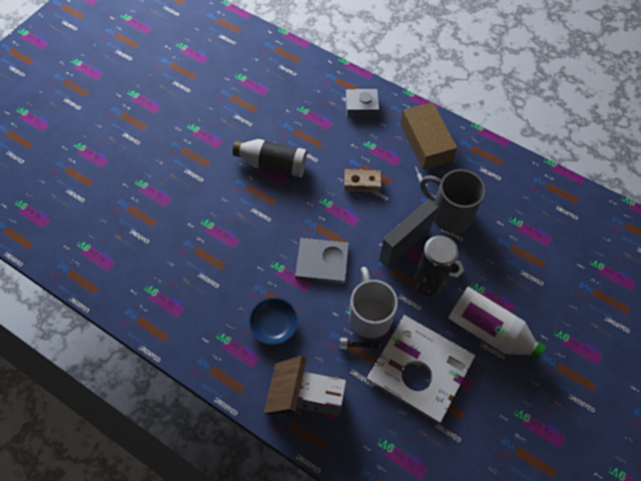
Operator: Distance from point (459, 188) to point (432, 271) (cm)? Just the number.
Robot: 22
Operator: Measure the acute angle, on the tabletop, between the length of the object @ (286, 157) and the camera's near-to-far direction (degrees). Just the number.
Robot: 76
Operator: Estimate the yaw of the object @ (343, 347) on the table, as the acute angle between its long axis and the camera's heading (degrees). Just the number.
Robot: 89
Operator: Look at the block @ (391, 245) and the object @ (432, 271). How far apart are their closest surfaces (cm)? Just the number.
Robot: 4
